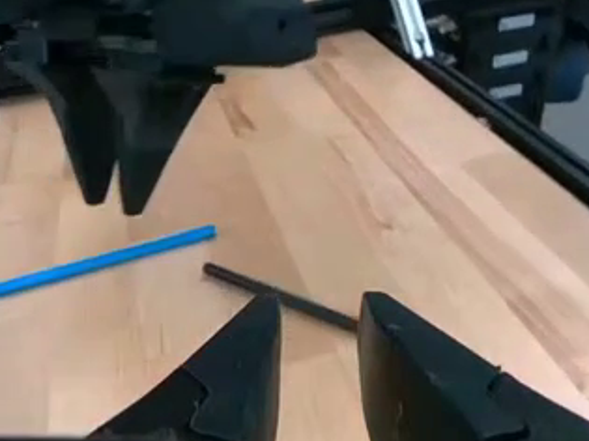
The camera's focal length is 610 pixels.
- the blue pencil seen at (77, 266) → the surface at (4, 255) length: 0.061 m
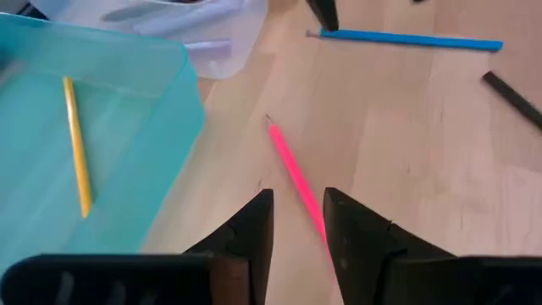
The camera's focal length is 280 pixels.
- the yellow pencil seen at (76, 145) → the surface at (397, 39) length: 0.299 m
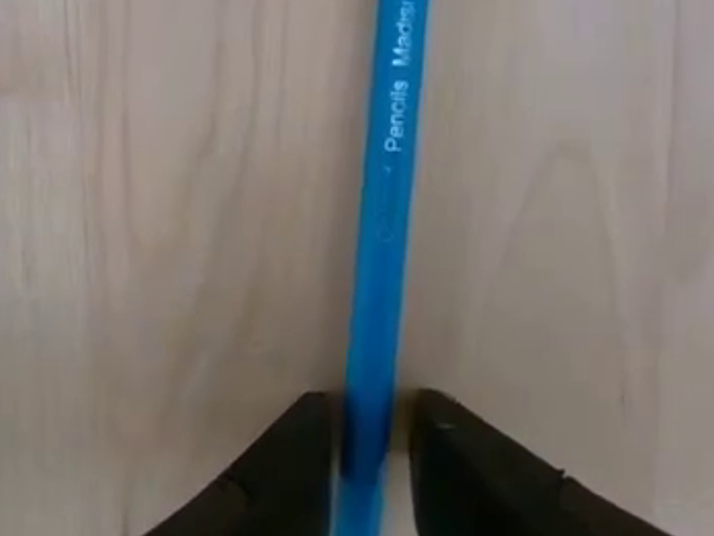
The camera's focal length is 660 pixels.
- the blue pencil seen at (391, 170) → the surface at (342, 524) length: 0.050 m
